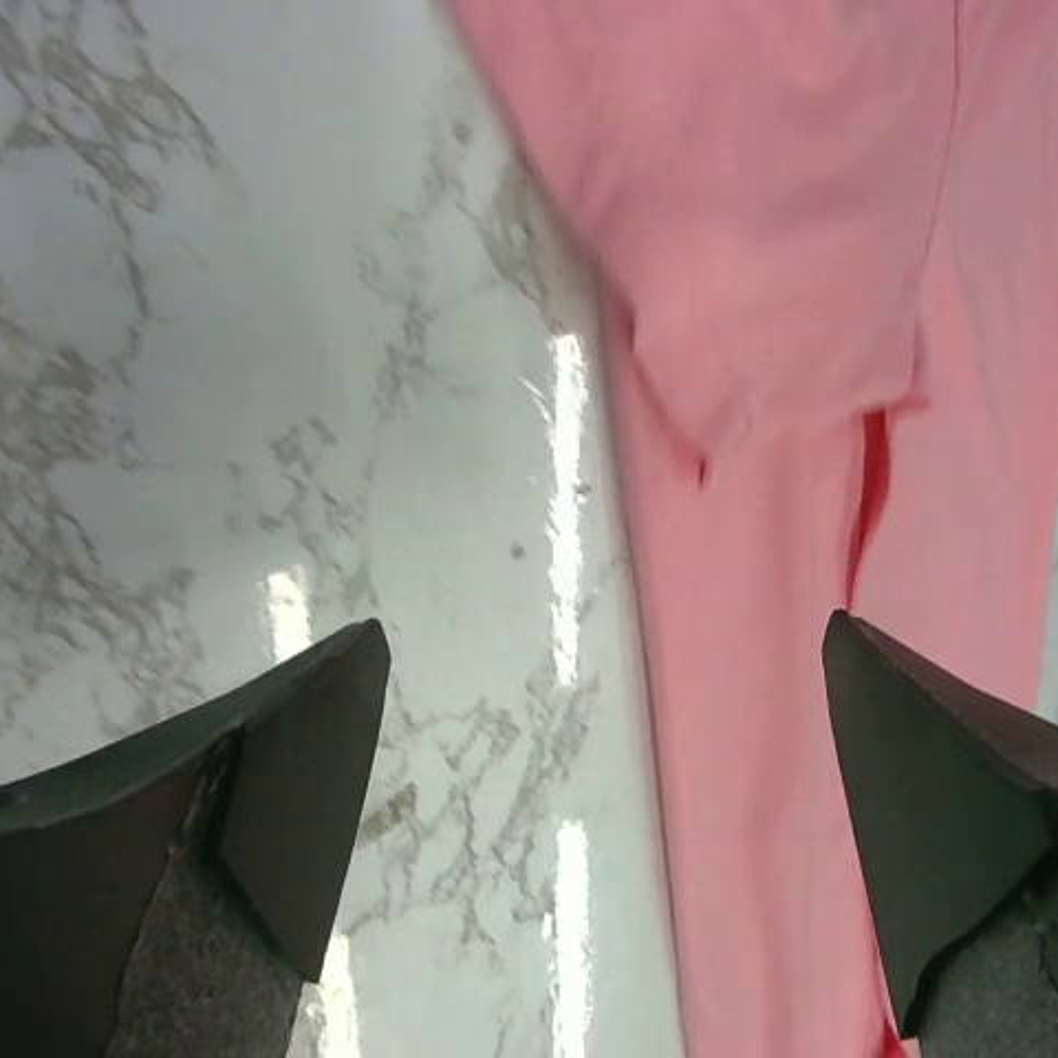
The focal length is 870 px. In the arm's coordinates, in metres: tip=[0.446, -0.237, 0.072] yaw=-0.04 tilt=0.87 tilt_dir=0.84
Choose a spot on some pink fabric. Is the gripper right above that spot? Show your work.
Pink fabric: at (821, 197)
Spot straight below the gripper: (447, 565)
Offset right in the picture ≈ 0.116 m
Offset up in the picture ≈ 0.086 m
Picture right, in the arm's axes = (cos(yaw), sin(yaw)) = (cos(-0.04), sin(-0.04)) = (0.999, -0.040)
Picture up, in the arm's axes = (-sin(yaw), cos(yaw)) = (0.040, 0.999)
Move = offset right · picture right + offset up · picture up = 0.116 · (0.999, -0.040) + 0.086 · (0.040, 0.999) = (0.119, 0.081) m
Goal = tip + move = (0.446, -0.237) + (0.119, 0.081) = (0.565, -0.156) m
Distance to move = √(0.119² + 0.081²) = 0.144 m
Lined up (within 0.02 m)? 0.144 ≥ 0.02, so no
